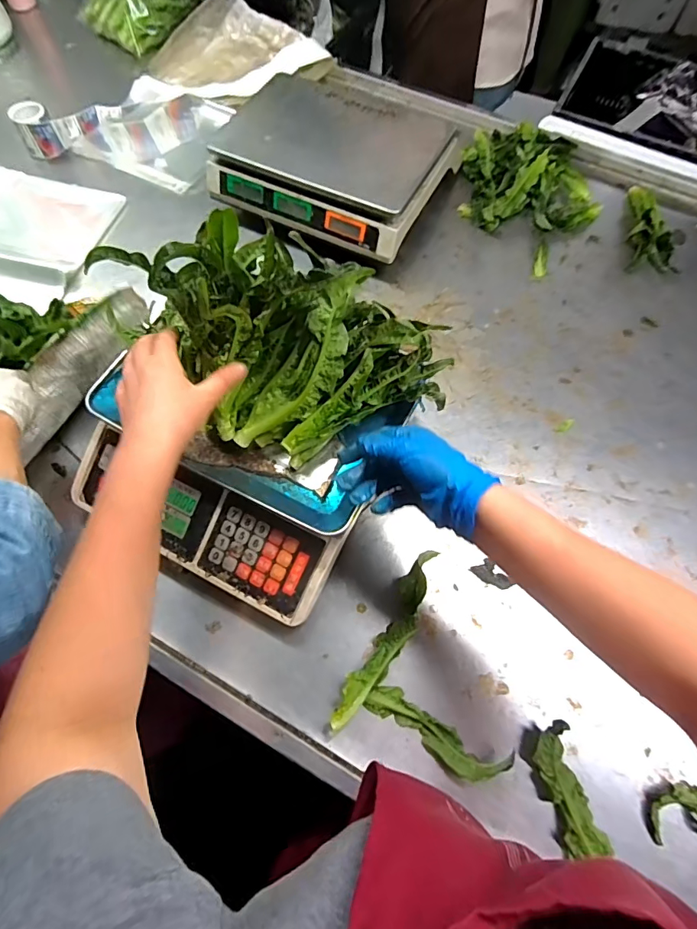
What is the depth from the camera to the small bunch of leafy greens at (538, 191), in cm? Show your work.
Opposite edges: (476, 132), (588, 226)
Actual size across the view ≈ 25.5 cm
Size in pixels = √((588 − 476)² + (226 − 132)²) = 146 px
Focal length ≈ 450 px
Depth = focal length × actual size / size in pixels = 450 × 25.5 / 146 = 78.6 cm
